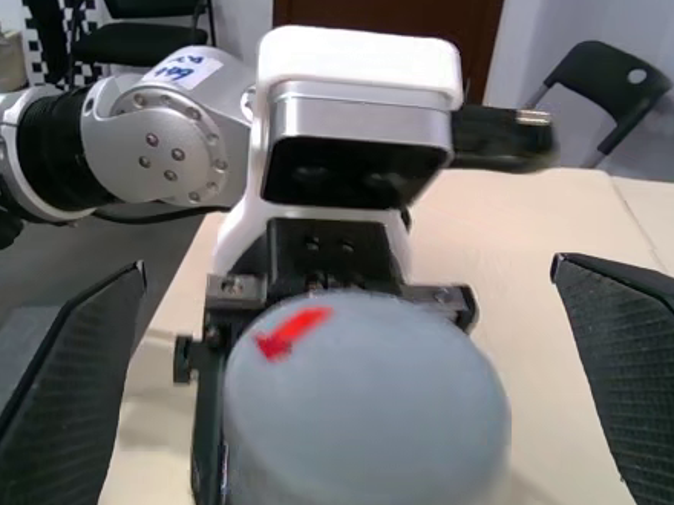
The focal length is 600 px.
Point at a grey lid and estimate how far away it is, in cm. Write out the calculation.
Pixel: (382, 417)
Edges: (226, 389), (509, 417)
Span in the image = sqrt((509 - 226)^2 + (417 - 389)^2) = 284 px
Actual span ≈ 4.3 cm
Distance from the camera = focal length * actual span / span in the image = 600 * 4.3 / 284 = 9.1 cm
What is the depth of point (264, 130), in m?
0.143
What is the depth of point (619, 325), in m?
0.083
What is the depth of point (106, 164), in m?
0.248
